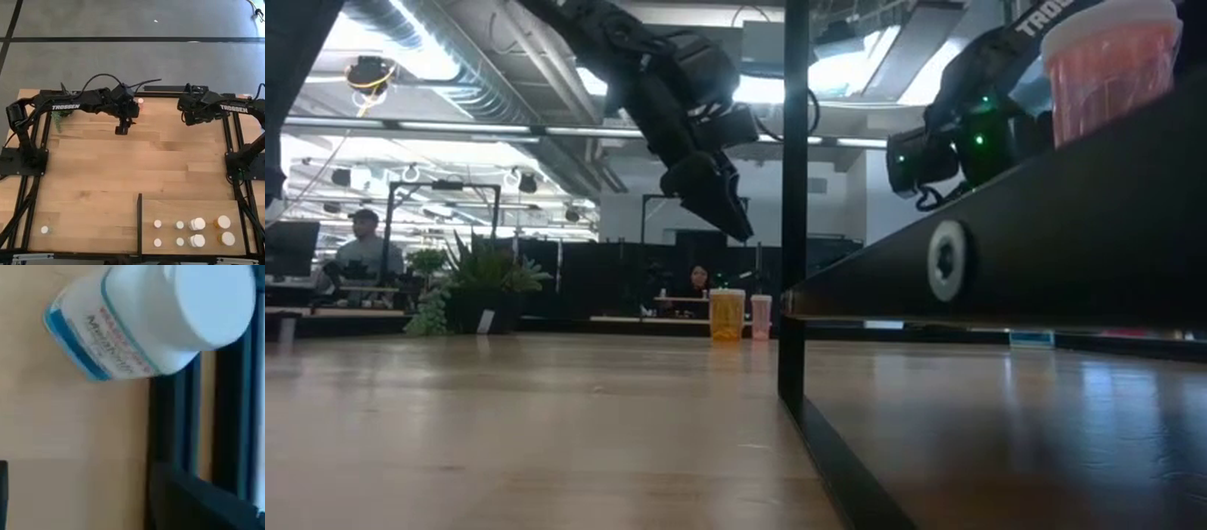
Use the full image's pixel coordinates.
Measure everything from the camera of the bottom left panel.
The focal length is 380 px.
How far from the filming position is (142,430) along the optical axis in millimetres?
229

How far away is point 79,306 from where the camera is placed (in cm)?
16.0

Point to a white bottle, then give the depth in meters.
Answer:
[156,307], 0.134 meters

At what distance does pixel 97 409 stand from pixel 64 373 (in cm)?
2.8

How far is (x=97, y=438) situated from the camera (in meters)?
0.209

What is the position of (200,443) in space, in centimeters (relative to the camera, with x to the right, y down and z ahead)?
(4.2, 3.0, 25.7)

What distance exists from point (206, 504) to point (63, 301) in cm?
12.0

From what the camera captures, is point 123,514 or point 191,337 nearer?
point 191,337

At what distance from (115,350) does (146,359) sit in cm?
1.5

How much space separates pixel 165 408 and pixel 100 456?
45 mm

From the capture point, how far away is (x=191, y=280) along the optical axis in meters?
0.133

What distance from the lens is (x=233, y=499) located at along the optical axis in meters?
0.082

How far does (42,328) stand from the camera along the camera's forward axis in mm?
187

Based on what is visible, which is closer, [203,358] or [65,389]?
[65,389]

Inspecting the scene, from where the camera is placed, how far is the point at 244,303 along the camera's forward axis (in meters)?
0.149

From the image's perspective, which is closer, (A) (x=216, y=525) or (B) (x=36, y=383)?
(A) (x=216, y=525)

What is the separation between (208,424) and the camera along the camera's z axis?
0.858ft

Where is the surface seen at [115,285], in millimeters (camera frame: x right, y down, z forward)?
(-7, -41, 143)
